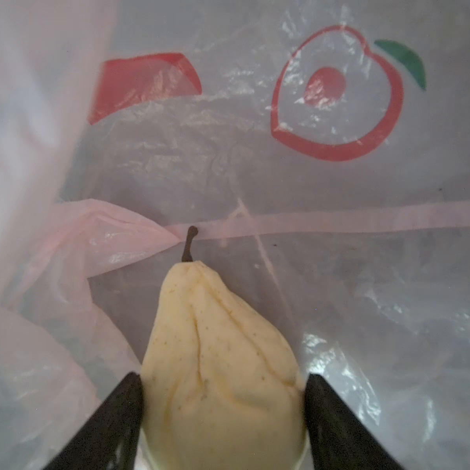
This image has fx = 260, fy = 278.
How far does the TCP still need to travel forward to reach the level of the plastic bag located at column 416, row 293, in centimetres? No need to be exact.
3 cm
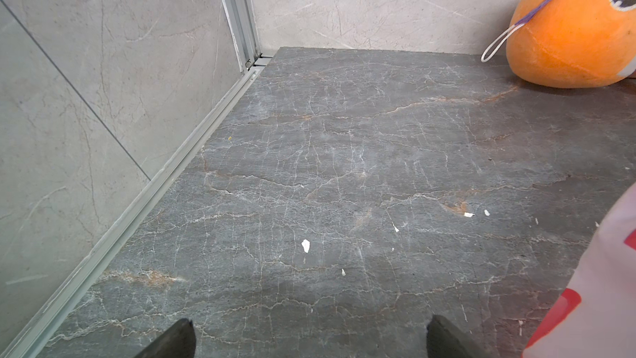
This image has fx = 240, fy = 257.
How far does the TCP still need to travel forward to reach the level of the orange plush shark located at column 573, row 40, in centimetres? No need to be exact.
20 cm
